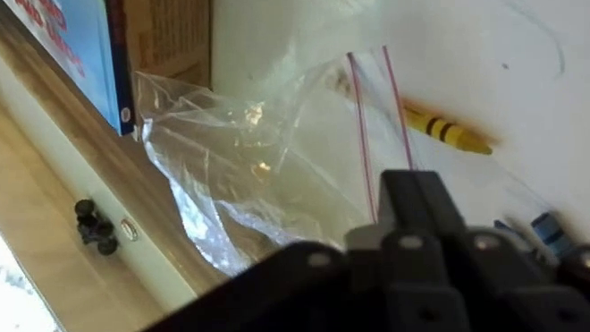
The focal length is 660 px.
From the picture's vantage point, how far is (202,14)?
353mm

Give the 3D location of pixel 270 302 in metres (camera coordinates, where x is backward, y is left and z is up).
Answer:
(-0.107, 0.004, -0.022)

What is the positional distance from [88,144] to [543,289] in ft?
1.240

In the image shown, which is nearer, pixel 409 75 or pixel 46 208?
pixel 409 75

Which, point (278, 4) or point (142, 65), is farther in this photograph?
point (142, 65)

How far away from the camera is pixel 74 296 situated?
46.3cm

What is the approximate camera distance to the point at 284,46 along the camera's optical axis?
32.1cm

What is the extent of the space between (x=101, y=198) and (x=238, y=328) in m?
0.364

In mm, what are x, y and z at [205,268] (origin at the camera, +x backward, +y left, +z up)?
(-387, 53, -60)

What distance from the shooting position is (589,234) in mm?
233

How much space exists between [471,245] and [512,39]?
114mm

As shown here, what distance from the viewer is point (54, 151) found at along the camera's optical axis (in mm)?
481

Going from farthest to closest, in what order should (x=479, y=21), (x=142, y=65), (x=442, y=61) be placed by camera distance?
(x=142, y=65) → (x=442, y=61) → (x=479, y=21)

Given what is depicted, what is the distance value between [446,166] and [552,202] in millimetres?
47

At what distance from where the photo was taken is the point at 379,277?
0.119 m

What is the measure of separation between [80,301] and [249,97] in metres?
0.203

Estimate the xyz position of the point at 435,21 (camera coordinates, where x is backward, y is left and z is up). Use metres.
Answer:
(-0.239, -0.052, 0.053)

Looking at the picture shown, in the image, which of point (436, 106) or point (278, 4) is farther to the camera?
point (278, 4)

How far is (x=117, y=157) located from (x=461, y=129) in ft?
0.852

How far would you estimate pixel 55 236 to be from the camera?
0.489 meters

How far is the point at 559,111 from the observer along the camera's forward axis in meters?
0.218

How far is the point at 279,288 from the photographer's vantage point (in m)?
0.111

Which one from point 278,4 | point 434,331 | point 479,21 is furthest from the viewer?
point 278,4
